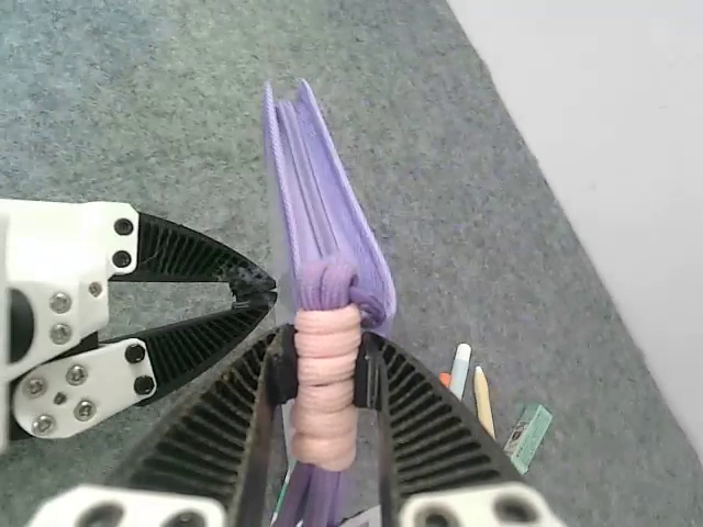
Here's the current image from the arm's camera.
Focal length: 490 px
(1) Answer this for the image: the surface at (446, 452) closer to the camera than the surface at (312, 469)? Write 1 for yes and 0 for no.
Solution: 1
(2) For the surface at (423, 503) and the surface at (610, 307), whose distance to the camera is larger?
Solution: The surface at (610, 307)
(3) Tell me if the surface at (167, 100) is beyond 500mm from the camera. Write 1 for yes and 0 for no.
Solution: 0
(4) From where the camera stands, is the surface at (446, 265) or the surface at (30, 325) closer?
Solution: The surface at (30, 325)
